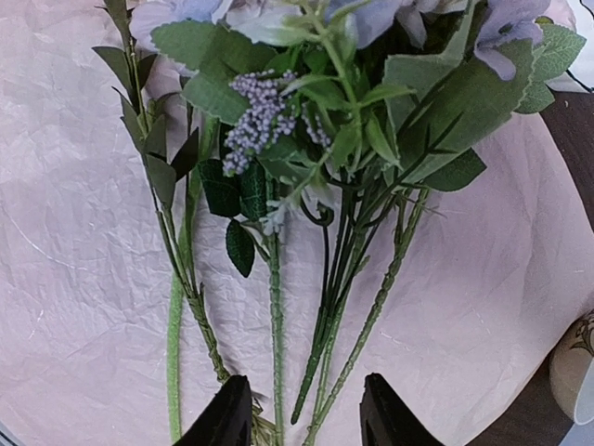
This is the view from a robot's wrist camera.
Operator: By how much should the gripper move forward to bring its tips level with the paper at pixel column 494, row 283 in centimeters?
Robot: 11.2
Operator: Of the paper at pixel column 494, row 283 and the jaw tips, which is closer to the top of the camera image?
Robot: the paper at pixel column 494, row 283
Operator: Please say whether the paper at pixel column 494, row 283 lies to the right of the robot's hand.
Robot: yes
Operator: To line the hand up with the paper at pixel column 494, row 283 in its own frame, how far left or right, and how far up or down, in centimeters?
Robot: right by 14.8, down by 4.3
